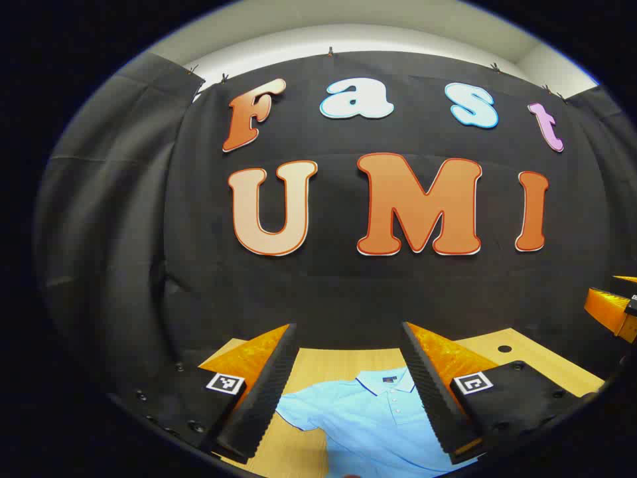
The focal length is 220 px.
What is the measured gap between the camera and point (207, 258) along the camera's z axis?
64.7 centimetres

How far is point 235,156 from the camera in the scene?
633 mm

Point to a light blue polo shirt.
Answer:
(369,419)

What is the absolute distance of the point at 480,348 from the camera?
45.6cm

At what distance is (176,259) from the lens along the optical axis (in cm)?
63.9

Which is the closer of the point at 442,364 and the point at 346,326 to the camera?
the point at 442,364

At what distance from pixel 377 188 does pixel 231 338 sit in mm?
741

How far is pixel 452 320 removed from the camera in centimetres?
50.2

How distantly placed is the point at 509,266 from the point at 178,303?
3.774 feet

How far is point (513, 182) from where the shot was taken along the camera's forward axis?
1.418ft

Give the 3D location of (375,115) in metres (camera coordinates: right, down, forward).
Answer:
(0.159, -0.431, 0.531)

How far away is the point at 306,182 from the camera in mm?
583

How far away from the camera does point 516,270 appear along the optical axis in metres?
0.453

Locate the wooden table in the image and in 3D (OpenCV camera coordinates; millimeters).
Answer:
(323, 364), at (0, 431, 540)

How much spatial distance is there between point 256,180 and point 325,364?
668 mm

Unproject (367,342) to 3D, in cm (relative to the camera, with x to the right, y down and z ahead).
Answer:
(14.6, 37.0, 58.3)

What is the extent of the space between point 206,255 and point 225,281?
0.393 ft

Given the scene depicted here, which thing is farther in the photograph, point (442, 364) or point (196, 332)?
point (196, 332)

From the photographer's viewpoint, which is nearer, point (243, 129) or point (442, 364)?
point (442, 364)
